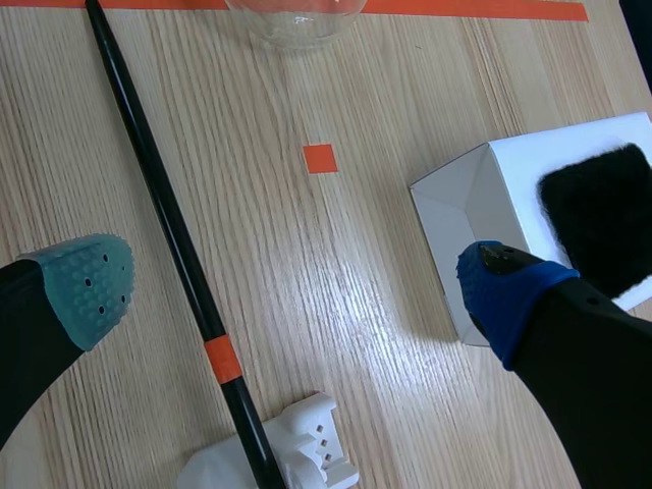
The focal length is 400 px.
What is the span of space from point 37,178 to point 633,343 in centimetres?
24.1

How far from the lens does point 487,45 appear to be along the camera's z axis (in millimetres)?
331

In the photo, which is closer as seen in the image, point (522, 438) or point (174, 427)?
point (174, 427)

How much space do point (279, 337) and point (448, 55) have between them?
25.1 cm

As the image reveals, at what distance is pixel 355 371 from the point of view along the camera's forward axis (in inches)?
9.43

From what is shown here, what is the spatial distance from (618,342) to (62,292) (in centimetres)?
10.5

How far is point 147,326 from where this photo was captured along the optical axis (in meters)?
0.203

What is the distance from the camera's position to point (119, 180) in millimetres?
210

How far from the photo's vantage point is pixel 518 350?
0.090 meters

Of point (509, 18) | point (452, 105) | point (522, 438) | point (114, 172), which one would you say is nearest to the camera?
point (114, 172)

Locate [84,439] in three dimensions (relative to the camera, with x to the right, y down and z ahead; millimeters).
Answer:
(-117, 93, 185)

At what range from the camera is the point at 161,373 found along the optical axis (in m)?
0.202

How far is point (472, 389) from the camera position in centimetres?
26.8

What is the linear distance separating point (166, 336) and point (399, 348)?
0.454 feet

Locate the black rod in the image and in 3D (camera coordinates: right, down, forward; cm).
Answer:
[174,234], at (-7.8, -0.4, 19.8)

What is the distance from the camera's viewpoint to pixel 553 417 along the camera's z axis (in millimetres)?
79

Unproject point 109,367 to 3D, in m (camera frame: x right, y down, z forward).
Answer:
(-0.110, 0.061, 0.194)

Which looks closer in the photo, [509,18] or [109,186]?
[109,186]
